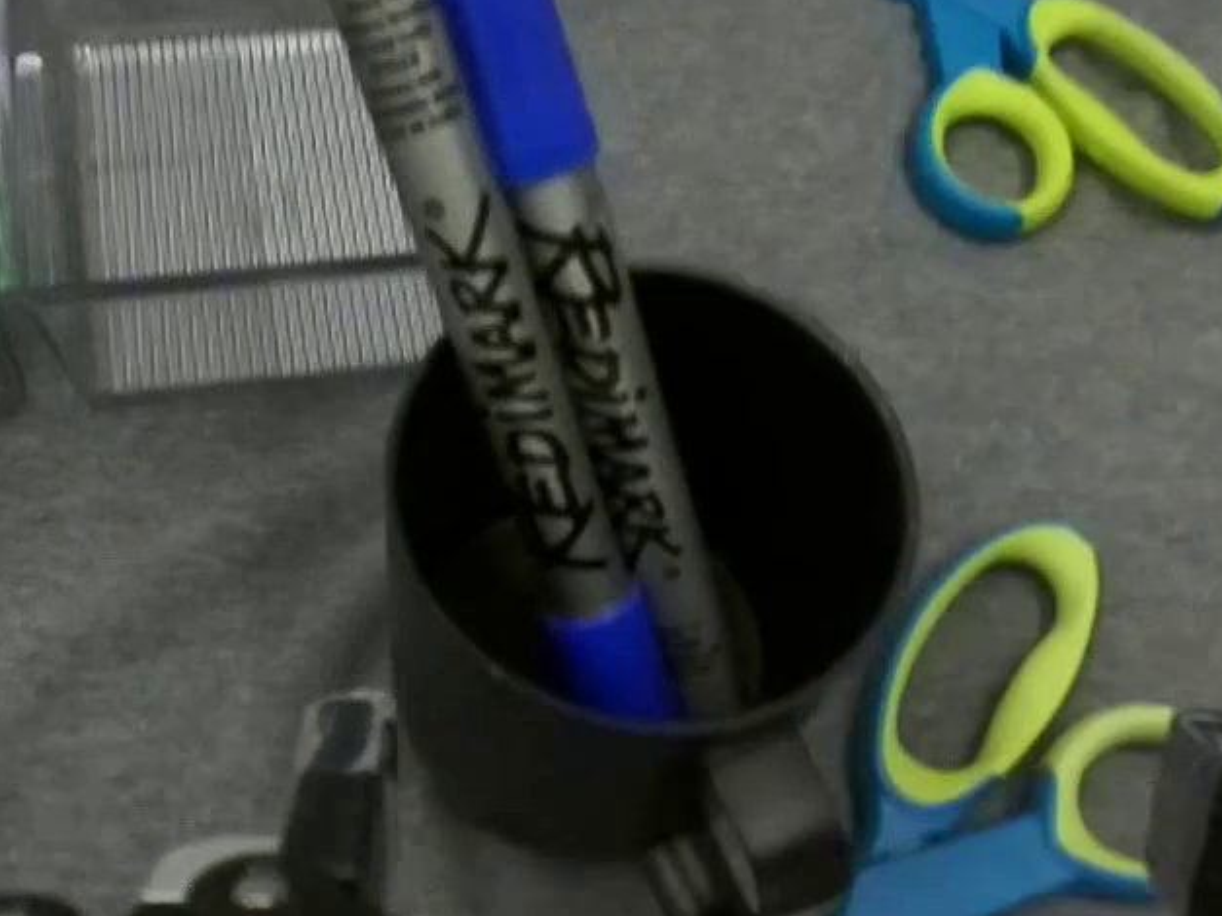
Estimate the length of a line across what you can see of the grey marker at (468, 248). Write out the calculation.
Actual size ≈ 1.4 cm
Edge pixels: (426, 264), (518, 231)
Size in the image = √((518 - 426)² + (264 - 231)²) = 98 px
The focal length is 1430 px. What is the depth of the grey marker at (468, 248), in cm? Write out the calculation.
Depth = focal length · actual size / size in the image = 1430 · 1.4 / 98 = 20.4 cm
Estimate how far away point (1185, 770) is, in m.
0.156
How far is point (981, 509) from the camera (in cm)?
34.0
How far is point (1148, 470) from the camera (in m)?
0.349
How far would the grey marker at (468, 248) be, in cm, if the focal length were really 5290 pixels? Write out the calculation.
Depth = focal length · actual size / size in the image = 5290 · 1.4 / 98 = 75.6 cm
